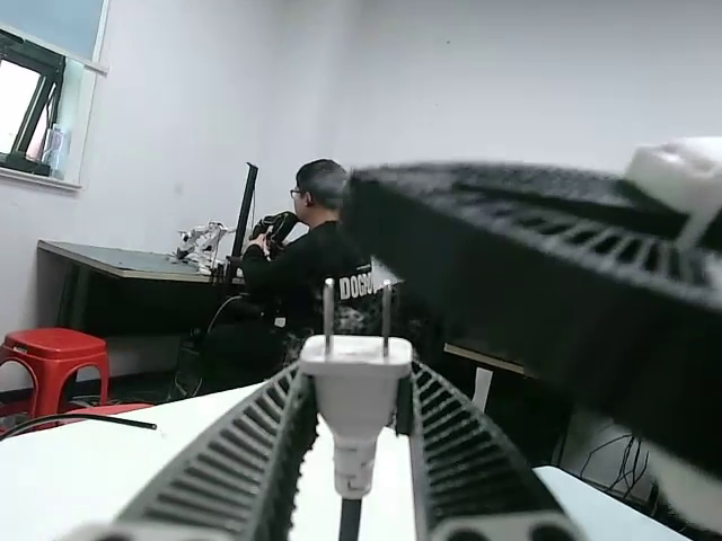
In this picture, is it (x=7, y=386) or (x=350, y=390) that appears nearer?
(x=350, y=390)

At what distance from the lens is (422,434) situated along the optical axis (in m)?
0.10

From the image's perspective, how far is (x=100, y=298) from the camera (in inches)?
81.96

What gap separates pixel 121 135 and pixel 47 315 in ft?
2.65

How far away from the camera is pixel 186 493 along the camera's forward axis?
82 millimetres

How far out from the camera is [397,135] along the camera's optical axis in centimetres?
244.6

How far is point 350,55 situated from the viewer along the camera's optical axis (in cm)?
263.0

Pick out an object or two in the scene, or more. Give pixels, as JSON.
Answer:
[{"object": "white plug", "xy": [353, 357]}]

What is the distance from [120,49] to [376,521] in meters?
2.29

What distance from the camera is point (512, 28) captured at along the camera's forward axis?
83.66 inches

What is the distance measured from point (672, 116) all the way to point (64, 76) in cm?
224.9

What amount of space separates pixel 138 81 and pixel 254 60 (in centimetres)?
65.7

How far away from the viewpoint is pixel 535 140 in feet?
6.67

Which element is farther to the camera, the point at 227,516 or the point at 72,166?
the point at 72,166

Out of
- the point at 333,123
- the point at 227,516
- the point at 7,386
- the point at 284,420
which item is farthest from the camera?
the point at 333,123

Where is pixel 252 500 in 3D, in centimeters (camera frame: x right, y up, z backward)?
(-1.8, -3.7, -8.2)

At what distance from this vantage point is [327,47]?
2665 millimetres

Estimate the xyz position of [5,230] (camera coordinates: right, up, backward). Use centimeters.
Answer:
(-135.0, 16.2, -193.4)
